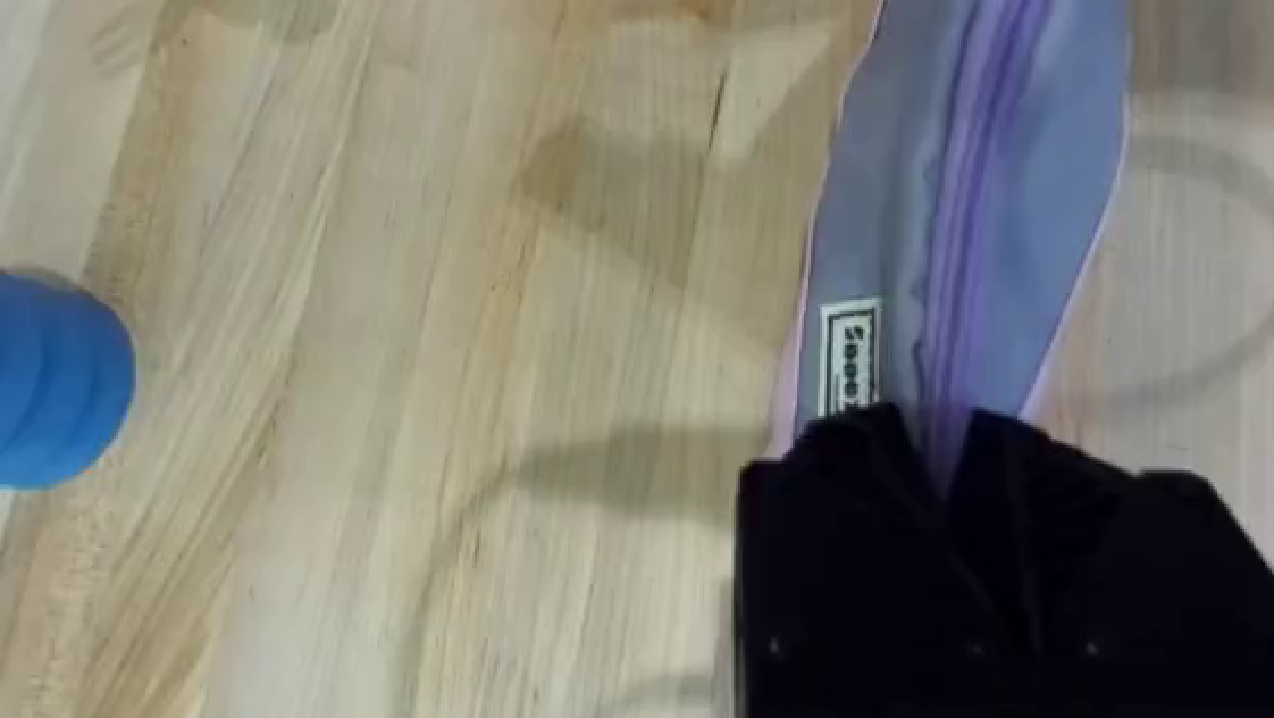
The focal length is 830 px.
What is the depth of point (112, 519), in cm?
29.1
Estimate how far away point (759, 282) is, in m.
0.28
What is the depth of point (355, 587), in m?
0.28
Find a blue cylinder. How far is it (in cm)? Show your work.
Pixel: (69, 357)
Edges: (68, 289), (68, 478)
Size in pixels = 478 - 289 = 189 px
Real size ~ 6.6 cm
Distance from the camera = focal length * real size / size in pixels = 830 * 6.6 / 189 = 29.0 cm
